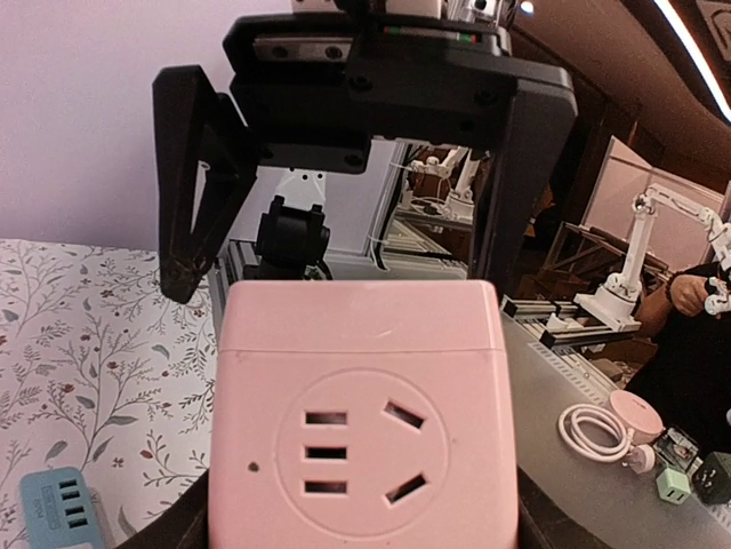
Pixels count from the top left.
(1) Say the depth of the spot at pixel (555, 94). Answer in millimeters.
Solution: 94 mm from the camera.
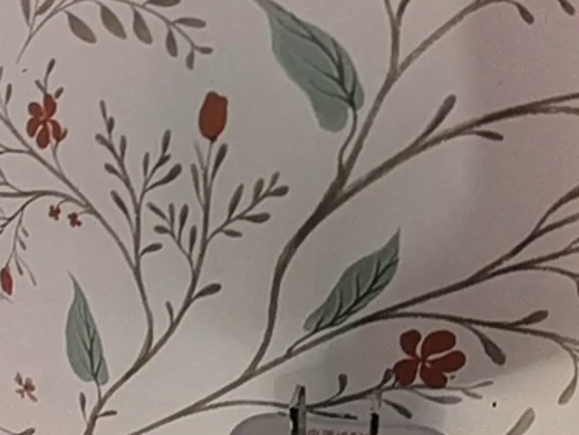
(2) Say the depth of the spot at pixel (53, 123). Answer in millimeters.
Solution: 120 mm from the camera.
